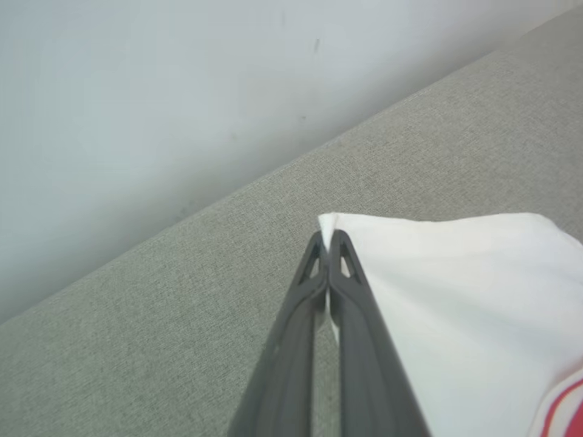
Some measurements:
**Looking at this photo, what's the depth of the spot at (122, 326) (centimetres)? Just the number.**
20.0

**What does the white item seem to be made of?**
Thin cloth or similar soft sheet

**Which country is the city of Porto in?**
Porto is in Portugal.

**For this image, is the camera closer to the spot at (79, 247) or not, when compared with the plain pale wall seen at (88, 122)? Yes or no?**
no

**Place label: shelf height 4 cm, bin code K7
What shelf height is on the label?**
The label gives a shelf height of 4 cm.

**So how far away from us is the spot at (263, 237) in this picture (centimetres)? Just the number.**
22.0

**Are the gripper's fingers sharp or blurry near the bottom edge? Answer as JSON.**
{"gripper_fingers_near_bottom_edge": "blurry"}

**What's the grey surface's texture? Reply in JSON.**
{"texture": "fine speckled"}

